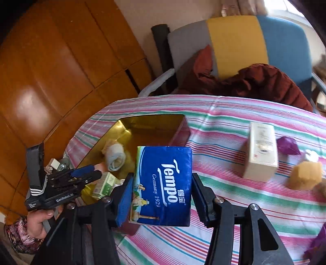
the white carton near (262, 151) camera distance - 5.8 inches
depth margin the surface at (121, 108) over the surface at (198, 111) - 12.3 inches
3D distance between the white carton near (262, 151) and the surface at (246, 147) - 2.8 inches
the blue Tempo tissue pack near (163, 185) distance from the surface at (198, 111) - 11.8 inches
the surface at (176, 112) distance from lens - 15.5 inches
